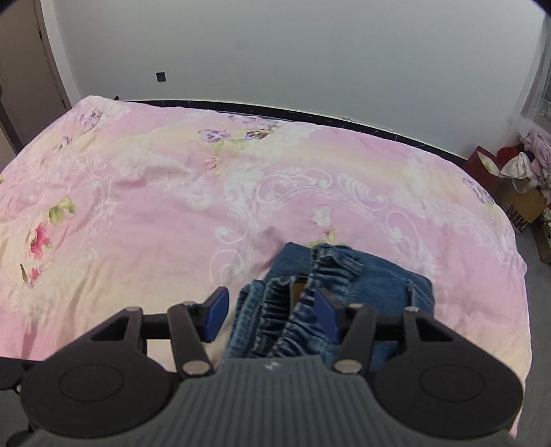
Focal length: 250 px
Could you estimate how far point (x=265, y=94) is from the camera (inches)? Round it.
63 inches, roughly.
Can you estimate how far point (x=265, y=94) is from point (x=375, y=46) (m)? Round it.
My estimate is 0.81 metres.
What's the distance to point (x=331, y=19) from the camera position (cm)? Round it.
Estimated at 106 centimetres.
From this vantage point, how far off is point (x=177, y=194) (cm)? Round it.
Close to 44 centimetres.
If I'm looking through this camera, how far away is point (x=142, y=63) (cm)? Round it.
Its depth is about 157 centimetres.
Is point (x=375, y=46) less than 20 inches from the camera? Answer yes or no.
No.
